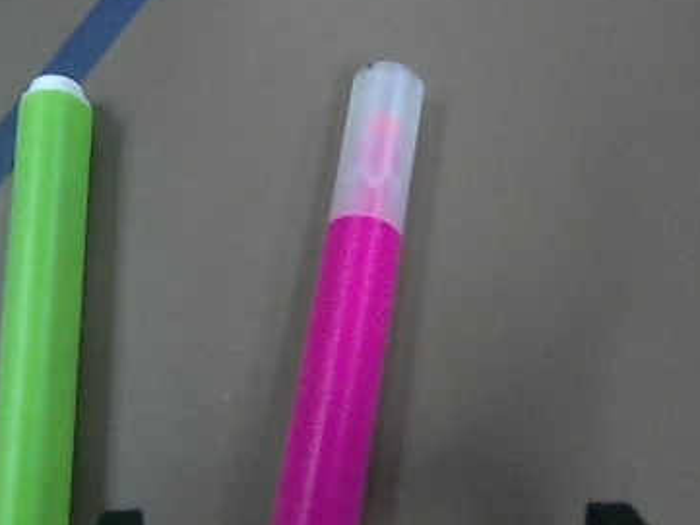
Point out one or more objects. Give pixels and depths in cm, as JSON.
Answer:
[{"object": "pink pen", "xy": [332, 450], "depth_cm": 16.9}]

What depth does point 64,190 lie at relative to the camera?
0.608ft

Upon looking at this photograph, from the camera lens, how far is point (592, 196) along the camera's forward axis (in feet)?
0.644

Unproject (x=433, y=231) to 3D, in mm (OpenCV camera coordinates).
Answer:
(18, -7, 194)

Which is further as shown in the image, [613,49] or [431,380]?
[613,49]

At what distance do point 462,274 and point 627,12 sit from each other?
0.075 meters

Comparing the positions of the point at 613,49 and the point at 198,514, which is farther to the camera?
the point at 613,49

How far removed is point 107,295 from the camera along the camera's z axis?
0.190 meters

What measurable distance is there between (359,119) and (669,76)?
7.1 centimetres

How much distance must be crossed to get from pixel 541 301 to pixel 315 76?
0.235 feet

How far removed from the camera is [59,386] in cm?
17.4

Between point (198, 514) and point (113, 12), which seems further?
point (113, 12)

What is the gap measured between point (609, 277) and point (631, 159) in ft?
0.091

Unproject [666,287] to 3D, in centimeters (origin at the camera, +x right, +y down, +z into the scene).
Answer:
(6.5, 0.5, 19.0)

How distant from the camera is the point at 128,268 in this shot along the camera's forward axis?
19.2 cm

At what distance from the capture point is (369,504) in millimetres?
177

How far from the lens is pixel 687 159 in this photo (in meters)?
0.198

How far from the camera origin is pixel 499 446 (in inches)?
7.11
